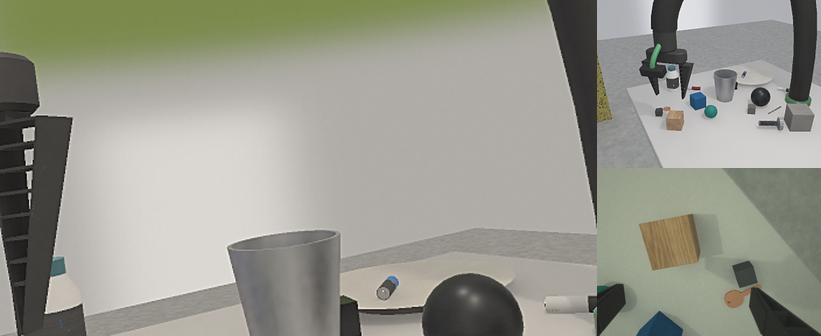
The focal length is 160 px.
Estimate the depth separation of the surface at (x=642, y=168) relative to the cube seen at (x=671, y=241). 2.5 centimetres
What is the direct line distance between the surface at (x=642, y=168) and the cube seen at (x=671, y=241)? 9.0 centimetres
the key seen at (x=737, y=297) further from lens than the block seen at (x=744, y=274) yes
Next, the distance between the block seen at (x=744, y=274) and the key seen at (x=737, y=297). 4.3 centimetres
How far is it from the surface at (x=814, y=293) over to the surface at (x=702, y=234)? 16.2 centimetres
Tell me the distance between the camera and the surface at (x=602, y=333). 21.6 centimetres
Find the distance between the surface at (x=814, y=293) and the camera. 20.0 centimetres
Would you say the surface at (x=628, y=321) is behind the surface at (x=702, y=234), depth-wise, from the camera's view? yes
